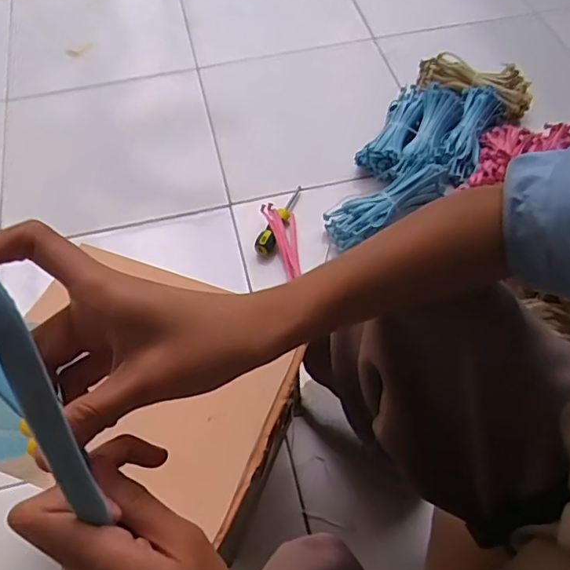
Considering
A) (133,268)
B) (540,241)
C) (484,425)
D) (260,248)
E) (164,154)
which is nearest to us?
(540,241)

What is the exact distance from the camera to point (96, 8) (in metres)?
1.307

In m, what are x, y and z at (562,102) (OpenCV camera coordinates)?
(0.744, -0.489, 1.420)

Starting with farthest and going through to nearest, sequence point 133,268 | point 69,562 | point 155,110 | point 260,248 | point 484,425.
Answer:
point 155,110 → point 260,248 → point 133,268 → point 484,425 → point 69,562

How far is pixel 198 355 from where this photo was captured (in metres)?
0.224

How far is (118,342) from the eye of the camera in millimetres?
220

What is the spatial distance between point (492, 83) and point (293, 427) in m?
0.718

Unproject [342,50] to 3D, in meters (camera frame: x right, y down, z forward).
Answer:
(0.122, -0.494, 1.128)

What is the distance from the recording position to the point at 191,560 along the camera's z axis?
0.219m

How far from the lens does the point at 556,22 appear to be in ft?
4.009

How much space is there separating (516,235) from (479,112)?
0.688 m

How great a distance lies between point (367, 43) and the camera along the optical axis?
1.113 metres

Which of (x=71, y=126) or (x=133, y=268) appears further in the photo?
(x=71, y=126)

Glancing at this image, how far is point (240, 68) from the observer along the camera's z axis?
1.149 meters

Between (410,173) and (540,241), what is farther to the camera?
(410,173)

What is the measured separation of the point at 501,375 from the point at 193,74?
0.977 meters

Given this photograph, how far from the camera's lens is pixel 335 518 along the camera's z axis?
2.174 ft

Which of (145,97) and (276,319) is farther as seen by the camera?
(145,97)

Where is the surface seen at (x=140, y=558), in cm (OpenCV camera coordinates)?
(-5.6, 10.7, 20.4)

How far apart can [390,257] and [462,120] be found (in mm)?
742

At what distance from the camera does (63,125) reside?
1.338 meters

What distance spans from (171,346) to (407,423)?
24.8cm

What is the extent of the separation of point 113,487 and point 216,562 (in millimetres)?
55
